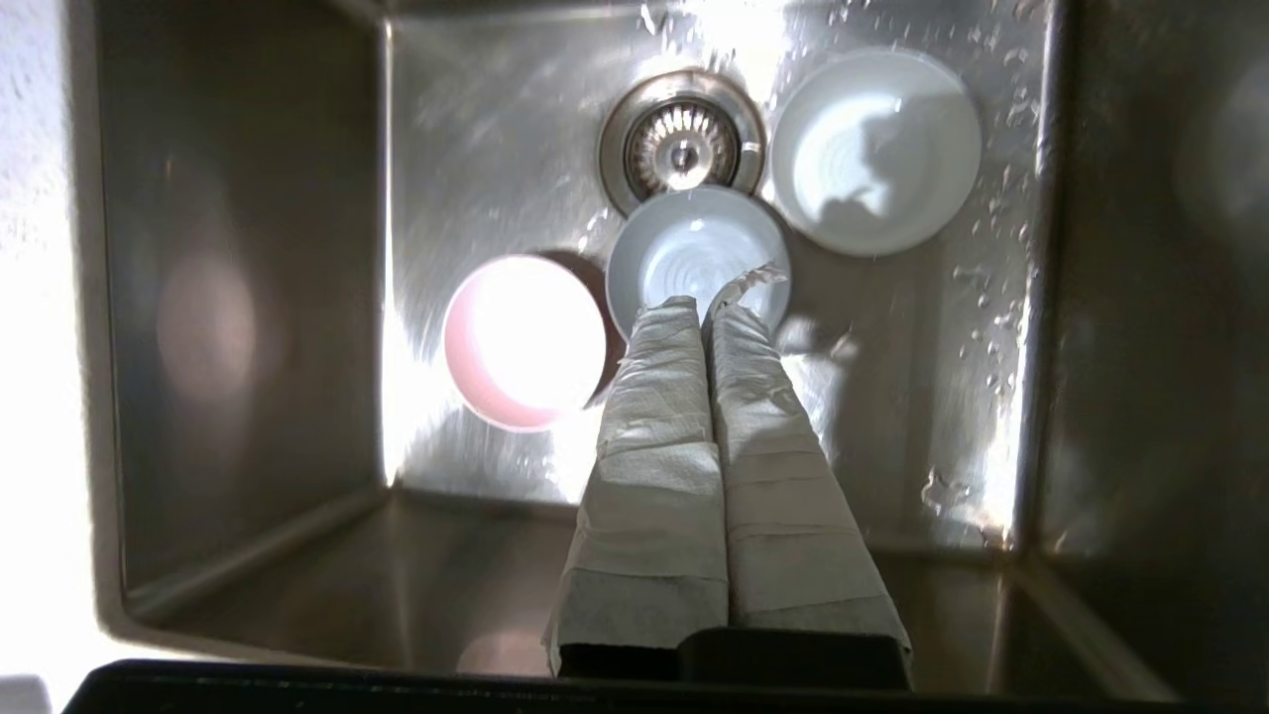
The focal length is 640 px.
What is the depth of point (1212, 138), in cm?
24.8
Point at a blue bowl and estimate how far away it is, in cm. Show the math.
Position in the image: (695, 249)
Edge pixels: (605, 275), (781, 233)
Span in the image = sqrt((781 - 605)^2 + (275 - 233)^2) = 181 px
Actual span ≈ 12.1 cm
Distance from the camera = focal length * actual span / span in the image = 640 * 12.1 / 181 = 42.8 cm
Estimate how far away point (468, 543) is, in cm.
45.4
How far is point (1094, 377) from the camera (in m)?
0.334
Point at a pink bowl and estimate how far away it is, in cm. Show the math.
Position in the image: (522, 343)
Edge pixels: (524, 255), (524, 431)
Span in the image = 431 - 255 = 176 px
Actual span ≈ 12.8 cm
Distance from the camera = focal length * actual span / span in the image = 640 * 12.8 / 176 = 46.5 cm
